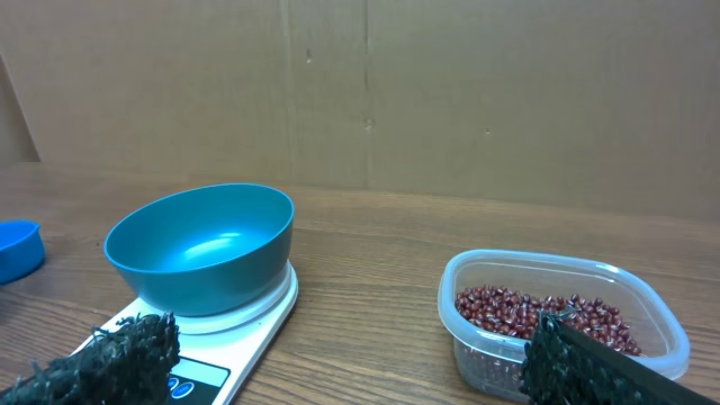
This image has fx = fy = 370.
1. If the frame stays fixed, which way must the picture move to put the bright blue bowl @ column 198, row 248 in the centre, right or left?
Right.
2. Would a gripper nudging the white scale @ column 226, row 339 straight to the image's vertical midline push it right or left?
Right.
3. Pulling the white scale @ column 226, row 339 toward the side edge of the photo it's closest to: left or right?
Left.
